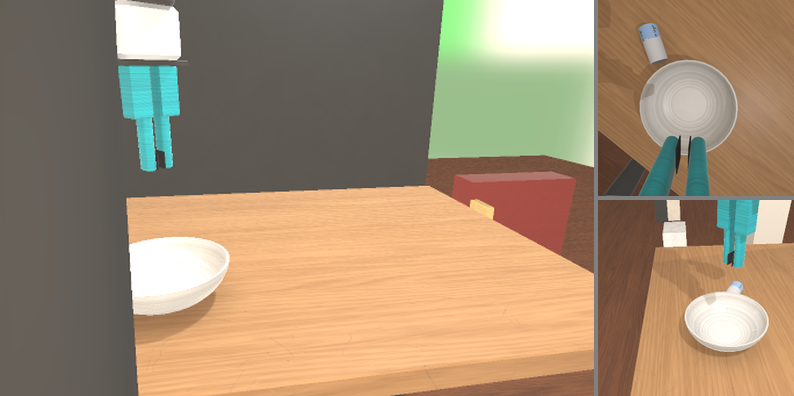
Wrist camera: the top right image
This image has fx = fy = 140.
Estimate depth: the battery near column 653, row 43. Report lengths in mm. Seen from the camera, the battery near column 653, row 43 lies at a depth of 233 mm.
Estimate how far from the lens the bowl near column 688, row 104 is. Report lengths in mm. The distance from the camera to the bowl near column 688, row 104 is 279 mm.
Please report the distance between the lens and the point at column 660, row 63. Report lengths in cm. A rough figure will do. The point at column 660, row 63 sits 27 cm from the camera.
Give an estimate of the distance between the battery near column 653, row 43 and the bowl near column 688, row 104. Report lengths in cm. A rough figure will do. As the crow flies, the battery near column 653, row 43 to the bowl near column 688, row 104 is 13 cm.
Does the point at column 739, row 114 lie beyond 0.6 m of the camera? no
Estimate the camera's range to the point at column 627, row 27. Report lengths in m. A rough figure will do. The point at column 627, row 27 has a depth from the camera of 0.26 m.
